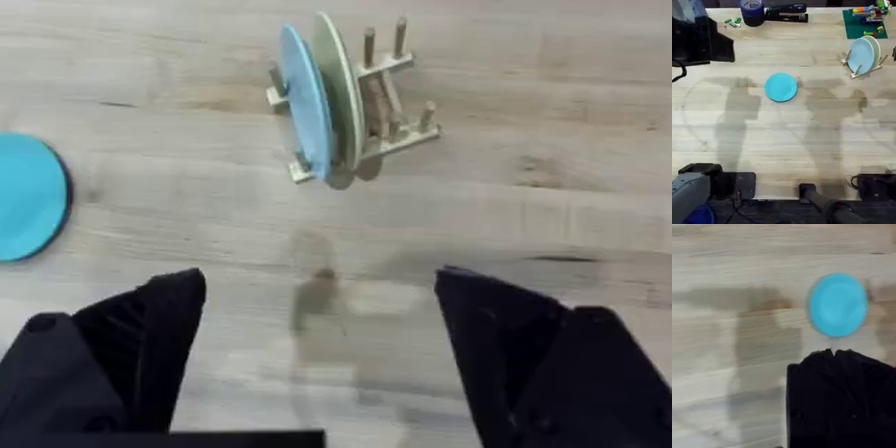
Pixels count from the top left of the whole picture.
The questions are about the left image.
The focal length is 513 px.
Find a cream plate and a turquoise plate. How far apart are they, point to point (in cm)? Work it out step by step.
Cream plate: at (334, 84), depth ≈ 34.3 cm
Turquoise plate: at (3, 196), depth ≈ 45.6 cm
Difference across the image ≈ 29.8 cm
Depth difference = 45.6 − 34.3 = 11.3 cm
Distance = √(difference across the image² + depth difference²) = √(29.8² + 11.3²) = 31.9 cm
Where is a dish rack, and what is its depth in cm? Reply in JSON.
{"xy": [395, 97], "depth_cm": 43.3}
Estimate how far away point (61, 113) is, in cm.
46.2
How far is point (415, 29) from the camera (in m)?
0.445
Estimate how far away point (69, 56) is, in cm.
46.6
